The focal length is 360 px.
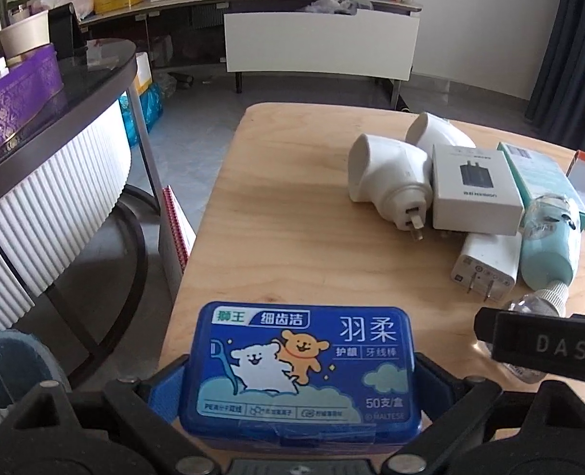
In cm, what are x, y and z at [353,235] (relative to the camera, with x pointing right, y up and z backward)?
(4.3, 0.1, -25.3)

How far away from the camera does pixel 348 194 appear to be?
28.7 cm

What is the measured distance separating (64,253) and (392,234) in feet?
1.361

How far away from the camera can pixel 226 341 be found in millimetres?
126

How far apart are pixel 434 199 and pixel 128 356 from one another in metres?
0.590

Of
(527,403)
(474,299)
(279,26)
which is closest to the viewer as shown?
(527,403)

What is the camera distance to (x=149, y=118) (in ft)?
3.862

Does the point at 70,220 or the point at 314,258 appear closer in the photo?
the point at 314,258

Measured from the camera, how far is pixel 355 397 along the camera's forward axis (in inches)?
4.36

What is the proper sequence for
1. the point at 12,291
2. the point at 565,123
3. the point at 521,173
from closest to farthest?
1. the point at 521,173
2. the point at 12,291
3. the point at 565,123

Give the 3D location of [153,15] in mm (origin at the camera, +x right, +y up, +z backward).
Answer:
(-497, 817, -1046)

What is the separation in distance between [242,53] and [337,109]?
0.815 m

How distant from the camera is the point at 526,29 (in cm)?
120.2

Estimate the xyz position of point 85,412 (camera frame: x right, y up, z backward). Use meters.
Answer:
(-0.059, -0.047, -0.080)

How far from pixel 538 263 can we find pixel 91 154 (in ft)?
1.735

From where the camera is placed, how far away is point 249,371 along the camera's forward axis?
11.8cm

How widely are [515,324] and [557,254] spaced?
111 millimetres

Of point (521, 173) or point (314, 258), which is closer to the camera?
point (314, 258)

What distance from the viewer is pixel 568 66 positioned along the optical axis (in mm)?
1022

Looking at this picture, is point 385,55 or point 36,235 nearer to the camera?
point 36,235

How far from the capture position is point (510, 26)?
4.009ft

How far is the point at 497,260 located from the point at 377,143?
0.370 feet

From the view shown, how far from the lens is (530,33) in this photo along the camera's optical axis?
1213 mm
